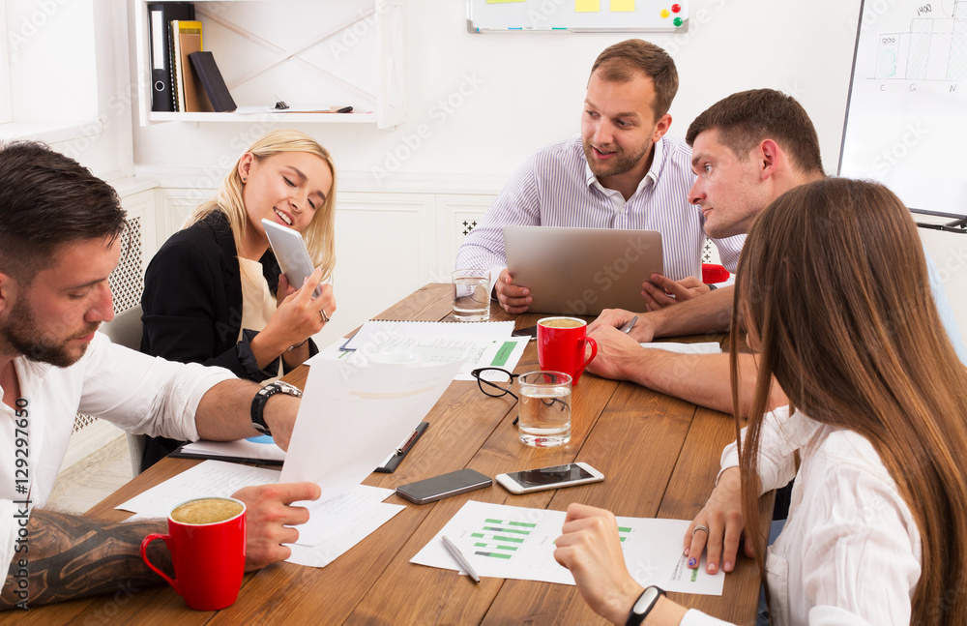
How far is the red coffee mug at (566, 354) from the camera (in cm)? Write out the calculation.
Edge pixels: (572, 317), (572, 383)
Real span across the view ≈ 11.9 cm
Apparent span = 383 − 317 = 66 px
Focal length ≈ 870 px
Depth = focal length × real span ÷ apparent span = 870 × 11.9 ÷ 66 = 156.9 cm
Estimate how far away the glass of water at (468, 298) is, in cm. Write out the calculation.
Edge pixels: (470, 269), (470, 321)
Real span across the view ≈ 12.2 cm
Apparent span = 321 − 269 = 52 px
Depth = focal length × real span ÷ apparent span = 870 × 12.2 ÷ 52 = 204.1 cm
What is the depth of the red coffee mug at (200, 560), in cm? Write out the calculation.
Edge pixels: (198, 498), (198, 610)
Real span across the view ≈ 11.3 cm
Apparent span = 610 − 498 = 112 px
Depth = focal length × real span ÷ apparent span = 870 × 11.3 ÷ 112 = 87.8 cm
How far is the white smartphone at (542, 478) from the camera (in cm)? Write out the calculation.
Edge pixels: (501, 485), (597, 470)
Real span across the view ≈ 13.4 cm
Apparent span = √((597 − 501)² + (485 − 470)²) = 97 px
Depth = focal length × real span ÷ apparent span = 870 × 13.4 ÷ 97 = 120.2 cm
